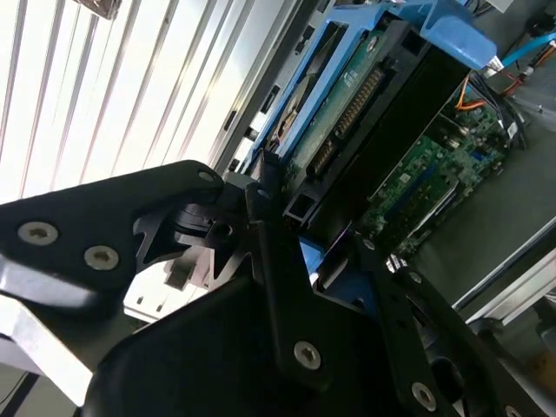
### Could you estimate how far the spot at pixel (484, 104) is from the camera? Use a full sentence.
Judging by eye, the spot at pixel (484, 104) is 44.7 centimeters from the camera.

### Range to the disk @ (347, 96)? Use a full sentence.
The estimated depth of the disk @ (347, 96) from the camera is 11.8 centimeters.

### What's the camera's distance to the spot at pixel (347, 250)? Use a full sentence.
Relative to the camera, the spot at pixel (347, 250) sits at a depth of 12.3 centimeters.

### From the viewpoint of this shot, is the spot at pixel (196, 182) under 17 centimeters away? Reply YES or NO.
YES

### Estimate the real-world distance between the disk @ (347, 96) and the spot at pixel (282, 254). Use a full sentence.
From the disk @ (347, 96) to the spot at pixel (282, 254) it is 6.2 centimeters.

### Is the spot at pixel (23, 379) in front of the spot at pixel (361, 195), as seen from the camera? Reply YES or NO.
NO

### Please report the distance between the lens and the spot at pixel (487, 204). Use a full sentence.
The camera depth at the spot at pixel (487, 204) is 47.3 centimeters.

